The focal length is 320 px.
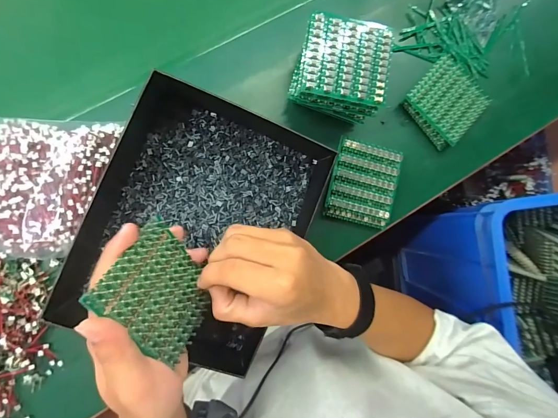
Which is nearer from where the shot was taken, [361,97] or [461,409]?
[461,409]

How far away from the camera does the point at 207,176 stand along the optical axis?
32.9cm

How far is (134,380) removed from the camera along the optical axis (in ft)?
0.656

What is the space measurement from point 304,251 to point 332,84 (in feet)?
0.583

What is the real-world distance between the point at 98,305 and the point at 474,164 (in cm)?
48.5

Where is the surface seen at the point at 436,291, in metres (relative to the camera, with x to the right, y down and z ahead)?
(0.335, 0.175, 0.659)

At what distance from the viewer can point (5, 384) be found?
349 mm

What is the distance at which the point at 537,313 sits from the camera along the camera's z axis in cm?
60.9

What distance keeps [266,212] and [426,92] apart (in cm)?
25.4

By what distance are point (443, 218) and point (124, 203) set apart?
0.552 metres

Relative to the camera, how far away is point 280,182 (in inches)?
13.57

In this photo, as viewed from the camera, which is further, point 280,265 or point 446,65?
point 446,65

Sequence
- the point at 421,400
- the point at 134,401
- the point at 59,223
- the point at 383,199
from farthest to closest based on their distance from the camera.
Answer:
the point at 383,199 > the point at 59,223 > the point at 421,400 > the point at 134,401

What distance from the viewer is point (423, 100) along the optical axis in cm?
39.0

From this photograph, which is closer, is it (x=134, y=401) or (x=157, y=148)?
(x=134, y=401)

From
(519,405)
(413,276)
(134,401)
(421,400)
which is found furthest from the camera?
(413,276)

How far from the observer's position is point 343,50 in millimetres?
312

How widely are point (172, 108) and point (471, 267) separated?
1.744 ft

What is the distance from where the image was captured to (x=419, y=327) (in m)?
0.341

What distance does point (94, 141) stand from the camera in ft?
1.069

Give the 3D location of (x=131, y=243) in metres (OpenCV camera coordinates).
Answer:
(-0.103, 0.024, 0.227)

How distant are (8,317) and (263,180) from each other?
288 mm

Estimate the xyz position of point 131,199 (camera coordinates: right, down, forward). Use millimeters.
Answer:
(-147, -10, 325)
